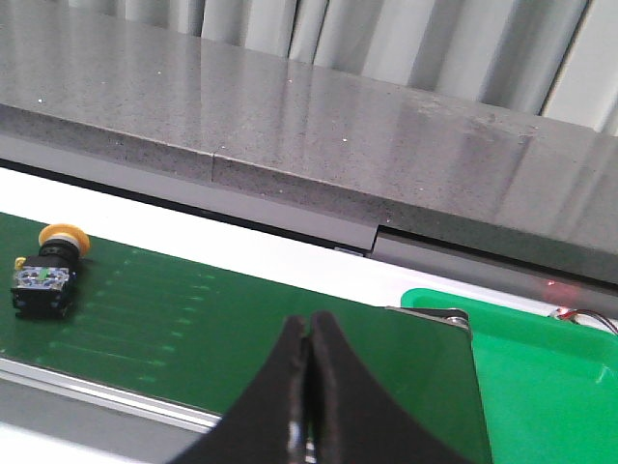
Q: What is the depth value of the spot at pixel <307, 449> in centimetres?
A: Approximately 8.6 centimeters.
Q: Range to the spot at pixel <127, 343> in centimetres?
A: Approximately 34.3 centimeters.
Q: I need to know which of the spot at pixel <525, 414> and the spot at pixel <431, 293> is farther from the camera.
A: The spot at pixel <431, 293>.
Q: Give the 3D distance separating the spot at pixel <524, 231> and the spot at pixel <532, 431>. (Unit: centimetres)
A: Approximately 22.8 centimeters.
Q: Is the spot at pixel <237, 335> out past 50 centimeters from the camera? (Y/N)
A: N.
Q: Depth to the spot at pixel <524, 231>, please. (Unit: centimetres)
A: Approximately 56.4 centimeters.
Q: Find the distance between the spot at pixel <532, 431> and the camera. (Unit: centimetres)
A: Approximately 42.9 centimeters.
